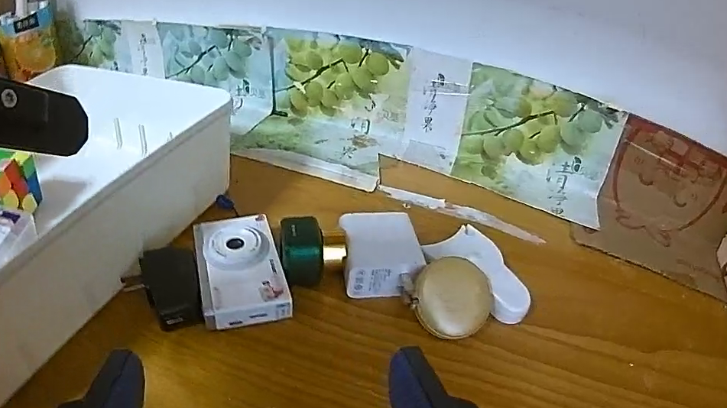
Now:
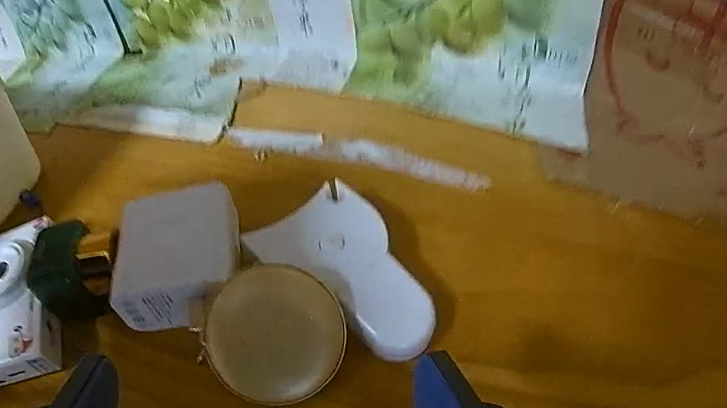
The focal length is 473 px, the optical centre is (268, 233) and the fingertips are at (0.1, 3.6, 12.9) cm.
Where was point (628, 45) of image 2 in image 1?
[629, 168]
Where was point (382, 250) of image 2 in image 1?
[501, 263]
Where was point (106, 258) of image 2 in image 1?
[343, 244]
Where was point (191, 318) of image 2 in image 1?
[399, 288]
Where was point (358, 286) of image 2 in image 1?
[491, 280]
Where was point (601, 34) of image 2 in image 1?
[614, 161]
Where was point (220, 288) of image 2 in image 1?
[422, 270]
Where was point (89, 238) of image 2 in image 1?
[324, 231]
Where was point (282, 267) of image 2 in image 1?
[462, 260]
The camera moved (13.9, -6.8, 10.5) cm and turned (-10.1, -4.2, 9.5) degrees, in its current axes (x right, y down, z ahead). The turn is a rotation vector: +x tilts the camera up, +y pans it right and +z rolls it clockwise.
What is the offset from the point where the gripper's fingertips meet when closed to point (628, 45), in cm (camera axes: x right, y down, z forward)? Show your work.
In image 1: (629, 168)
Lens distortion: too large to triangulate
Estimated depth ≈ 19.8 cm
Right of the camera ≈ 20.9 cm
Down from the camera ≈ -10.9 cm
From the fingertips = (right, down, depth) - fingertips = (20.9, -10.9, 19.8) - (0.1, 3.6, 12.9) = (20.8, -14.5, 6.9) cm
Between the fingers? no
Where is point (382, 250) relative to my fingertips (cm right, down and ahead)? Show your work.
In image 1: (501, 263)
Lens distortion: too large to triangulate
Estimated depth ≈ 18.8 cm
Right of the camera = (x - centre x) · depth / focal length = (382 - 268) · 18.8 / 473 = 4.5 cm
Down from the camera = (y - centre y) · depth / focal length = (250 - 233) · 18.8 / 473 = 0.7 cm
From the fingertips = (right, down, depth) - fingertips = (4.5, 0.7, 18.8) - (0.1, 3.6, 12.9) = (4.4, -2.9, 5.9) cm
Between the fingers? no
